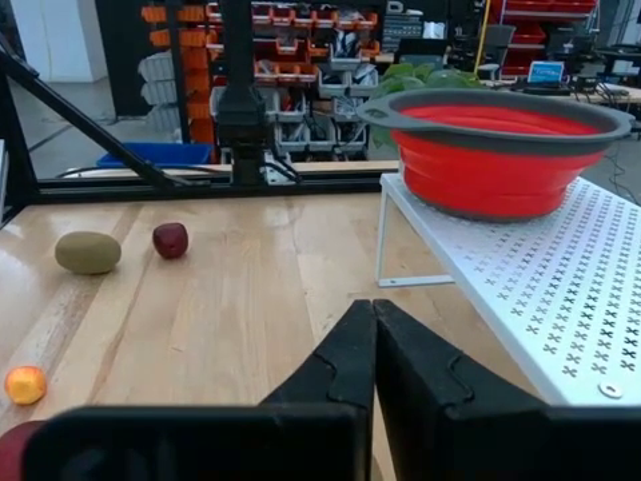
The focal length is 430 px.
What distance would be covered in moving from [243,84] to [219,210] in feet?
0.665

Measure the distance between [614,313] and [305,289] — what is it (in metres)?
0.324

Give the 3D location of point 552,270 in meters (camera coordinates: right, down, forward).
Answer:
(0.157, 0.020, 0.287)

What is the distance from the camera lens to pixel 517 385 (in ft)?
1.237

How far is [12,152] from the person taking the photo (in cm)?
66.5

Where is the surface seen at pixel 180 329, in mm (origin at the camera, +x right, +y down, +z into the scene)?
(-142, 91, 440)

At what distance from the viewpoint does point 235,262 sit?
56.1 centimetres

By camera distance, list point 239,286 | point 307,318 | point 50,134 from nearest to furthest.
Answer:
point 307,318, point 239,286, point 50,134

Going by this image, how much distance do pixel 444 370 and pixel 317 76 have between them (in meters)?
2.395

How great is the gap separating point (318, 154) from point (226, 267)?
1939mm

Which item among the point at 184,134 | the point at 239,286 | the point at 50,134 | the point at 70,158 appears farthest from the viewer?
the point at 50,134

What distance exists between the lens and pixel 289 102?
2355mm

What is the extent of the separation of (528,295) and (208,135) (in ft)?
9.060

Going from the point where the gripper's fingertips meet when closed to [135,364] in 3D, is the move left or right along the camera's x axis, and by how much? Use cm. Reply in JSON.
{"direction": "left", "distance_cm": 18.2}

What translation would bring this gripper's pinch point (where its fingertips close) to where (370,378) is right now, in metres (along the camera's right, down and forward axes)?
(-0.005, 0.002, -0.044)

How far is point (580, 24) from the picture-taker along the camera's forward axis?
4.905 meters

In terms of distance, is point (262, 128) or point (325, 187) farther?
point (325, 187)

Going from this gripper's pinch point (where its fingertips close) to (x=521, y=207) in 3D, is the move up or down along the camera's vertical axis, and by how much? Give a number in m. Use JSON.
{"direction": "up", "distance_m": 0.045}

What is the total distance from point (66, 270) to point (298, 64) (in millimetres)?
2041

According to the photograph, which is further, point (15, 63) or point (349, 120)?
point (349, 120)

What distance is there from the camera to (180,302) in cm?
47.9

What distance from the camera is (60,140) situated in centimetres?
382.3

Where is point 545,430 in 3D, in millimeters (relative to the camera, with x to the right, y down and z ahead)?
(18, 15, 34)

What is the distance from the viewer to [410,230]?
64.9 centimetres

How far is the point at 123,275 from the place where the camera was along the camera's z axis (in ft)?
1.728

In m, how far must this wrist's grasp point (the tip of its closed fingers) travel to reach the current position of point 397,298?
0.394

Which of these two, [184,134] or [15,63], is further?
[184,134]
